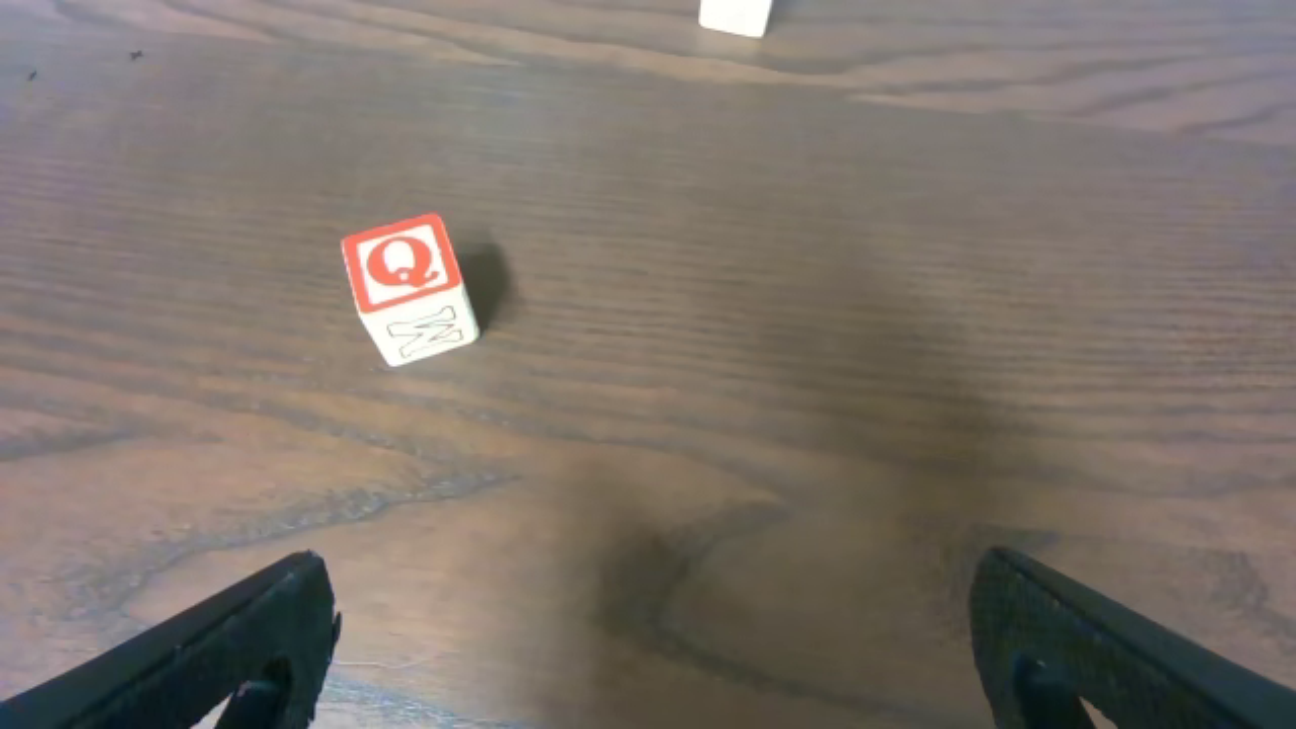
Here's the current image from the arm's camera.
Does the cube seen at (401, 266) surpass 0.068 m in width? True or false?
False

